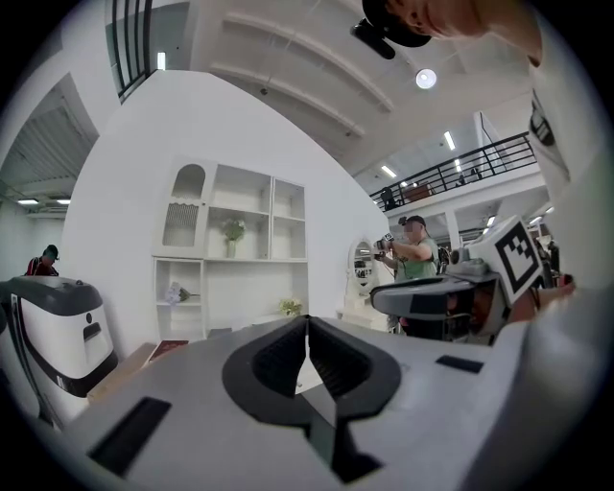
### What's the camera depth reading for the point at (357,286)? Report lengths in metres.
1.67 metres.

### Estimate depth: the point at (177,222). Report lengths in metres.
0.66 metres.

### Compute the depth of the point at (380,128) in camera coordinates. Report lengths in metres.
4.22 metres.

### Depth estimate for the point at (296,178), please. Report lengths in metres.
1.45 metres.

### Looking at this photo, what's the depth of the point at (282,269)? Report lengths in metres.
1.24 metres.

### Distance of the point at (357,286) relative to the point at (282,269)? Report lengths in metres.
0.97 metres.

